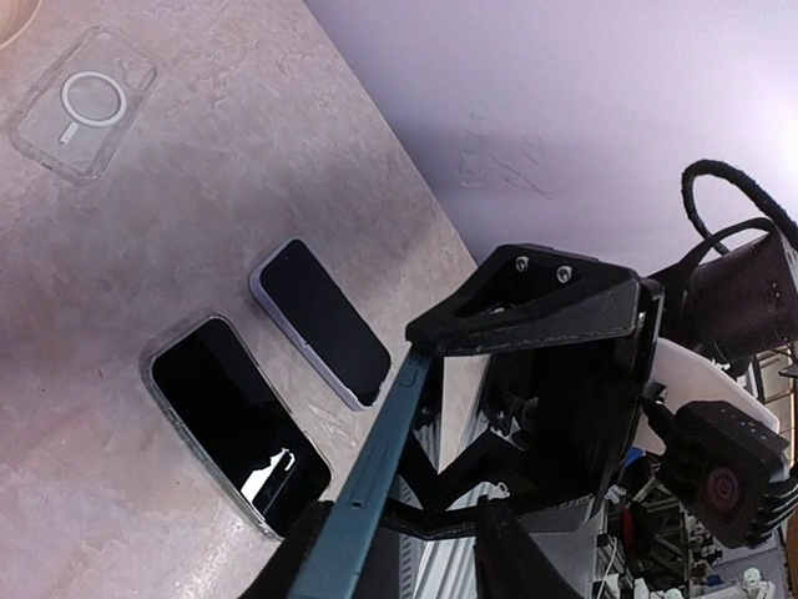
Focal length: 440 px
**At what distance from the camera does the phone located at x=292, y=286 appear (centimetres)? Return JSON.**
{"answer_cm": 34.5}

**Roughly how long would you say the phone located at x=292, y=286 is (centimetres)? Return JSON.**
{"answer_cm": 15.0}

